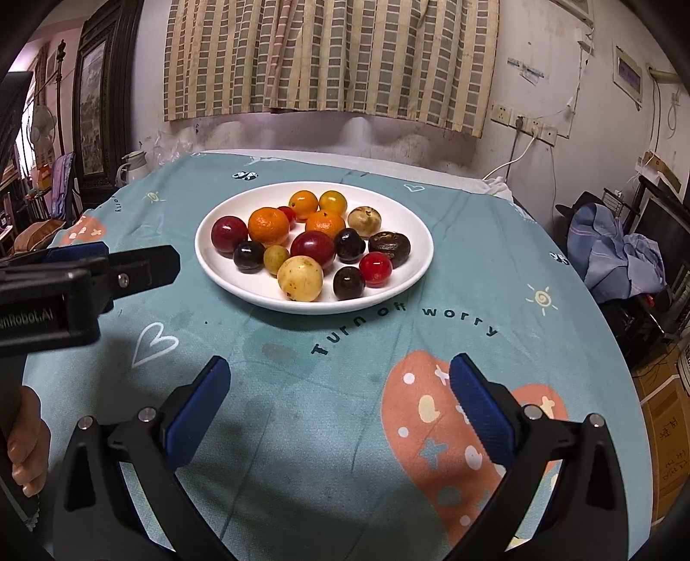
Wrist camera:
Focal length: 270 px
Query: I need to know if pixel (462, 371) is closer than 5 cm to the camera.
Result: No.
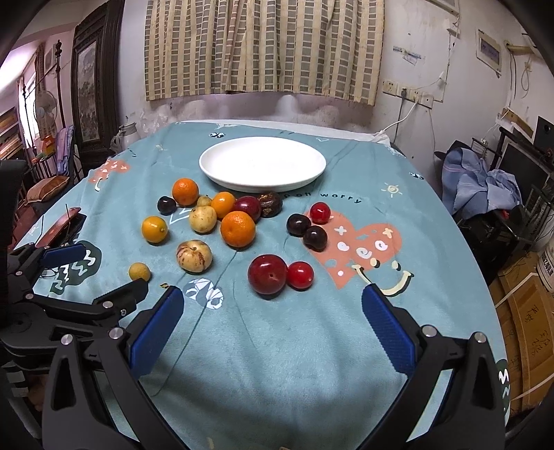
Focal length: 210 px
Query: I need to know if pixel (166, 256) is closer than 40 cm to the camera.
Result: Yes.
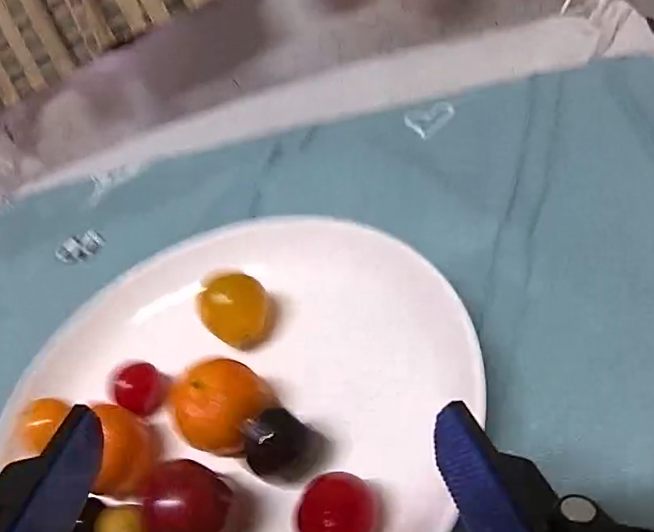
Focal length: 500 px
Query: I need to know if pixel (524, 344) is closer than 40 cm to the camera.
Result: Yes.
